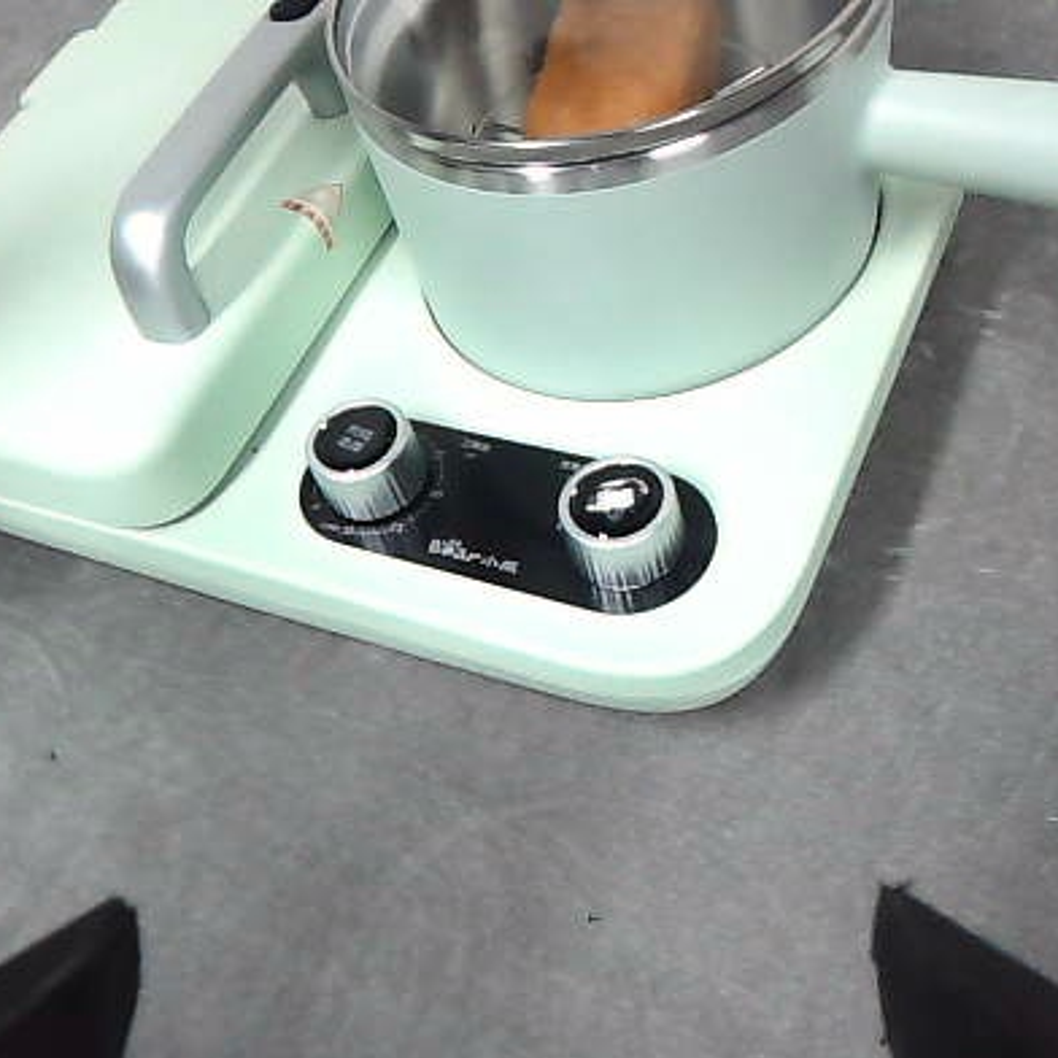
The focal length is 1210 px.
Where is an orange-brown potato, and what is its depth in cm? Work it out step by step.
Pixel: (630, 60)
Opposite edges: (543, 68), (719, 68)
Size in pixels = 719 − 543 = 176 px
Real size ≈ 4.9 cm
Depth = focal length × real size ÷ size in pixels = 1210 × 4.9 ÷ 176 = 33.7 cm
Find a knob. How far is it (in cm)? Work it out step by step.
Pixel: (365, 446)
Opposite edges: (341, 408), (393, 512)
Size in pixels = √((393 − 341)² + (512 − 408)²) = 116 px
Real size ≈ 3.6 cm
Depth = focal length × real size ÷ size in pixels = 1210 × 3.6 ÷ 116 = 37.6 cm
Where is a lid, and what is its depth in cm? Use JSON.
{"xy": [487, 93], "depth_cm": 38.0}
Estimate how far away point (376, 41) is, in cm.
36.0
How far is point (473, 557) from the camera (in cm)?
35.7
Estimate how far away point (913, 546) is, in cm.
38.9
